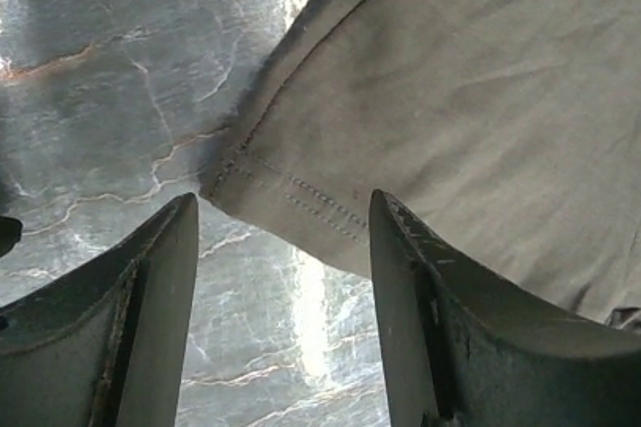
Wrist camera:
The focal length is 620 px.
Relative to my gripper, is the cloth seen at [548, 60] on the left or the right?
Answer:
Right
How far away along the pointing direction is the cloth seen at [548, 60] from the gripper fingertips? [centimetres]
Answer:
5.2 centimetres
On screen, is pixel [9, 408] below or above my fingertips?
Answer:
Below
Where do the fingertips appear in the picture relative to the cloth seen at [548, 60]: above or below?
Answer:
Below
